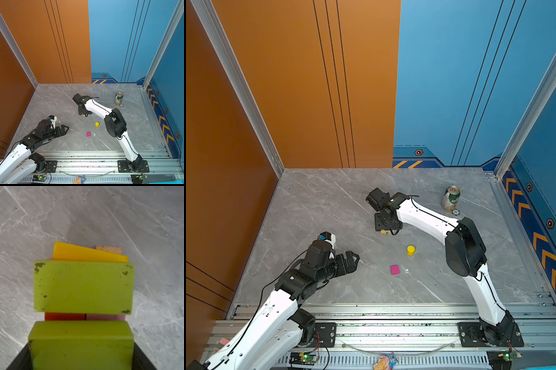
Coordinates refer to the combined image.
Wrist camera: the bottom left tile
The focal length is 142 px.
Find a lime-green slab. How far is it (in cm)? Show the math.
Position in the image: (83, 287)
Edges: (34, 285), (132, 288)
Apparent span = sqrt((132 - 34)^2 + (288 - 285)^2) = 98 px
True span ≈ 5.9 cm
Depth = focal length * true span / apparent span = 142 * 5.9 / 98 = 8.5 cm
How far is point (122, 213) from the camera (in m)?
0.139
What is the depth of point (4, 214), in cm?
14.0
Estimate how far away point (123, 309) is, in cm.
8.6
